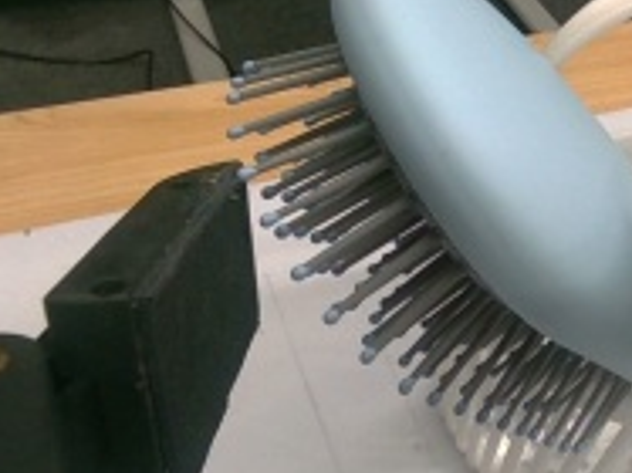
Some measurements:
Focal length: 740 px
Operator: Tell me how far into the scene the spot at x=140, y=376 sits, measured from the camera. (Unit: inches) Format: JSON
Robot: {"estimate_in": 3.1}
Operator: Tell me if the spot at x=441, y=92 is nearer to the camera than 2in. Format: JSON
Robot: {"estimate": false}
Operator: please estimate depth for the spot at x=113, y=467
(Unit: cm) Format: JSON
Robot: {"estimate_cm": 8.3}
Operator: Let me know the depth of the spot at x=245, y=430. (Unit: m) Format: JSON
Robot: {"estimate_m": 0.244}
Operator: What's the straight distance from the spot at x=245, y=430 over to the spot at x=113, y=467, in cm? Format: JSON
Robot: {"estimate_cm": 16.6}
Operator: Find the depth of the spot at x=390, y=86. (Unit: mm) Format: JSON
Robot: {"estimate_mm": 92}
